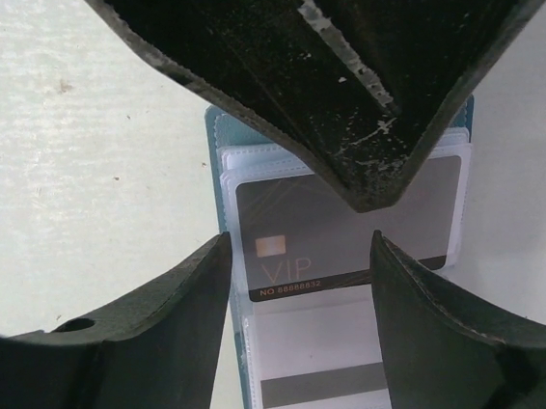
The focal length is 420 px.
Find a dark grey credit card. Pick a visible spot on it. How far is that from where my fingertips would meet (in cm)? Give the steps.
Where the fingertips would meet: pixel (300, 243), depth ≈ 14.9 cm
Dark grey credit card: pixel (305, 234), depth ≈ 16.1 cm
Ahead = object depth − fingertip depth = 16.1 − 14.9 = 1.2 cm
Right of the fingertips ≈ 0.2 cm
Down from the fingertips ≈ -0.2 cm
Total distance = √(ahead² + right² + down²) = √(1.2² + 0.2² + (-0.2)²) = 1.2 cm
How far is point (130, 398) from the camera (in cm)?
6.2
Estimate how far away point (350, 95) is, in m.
0.08
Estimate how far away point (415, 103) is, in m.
0.08
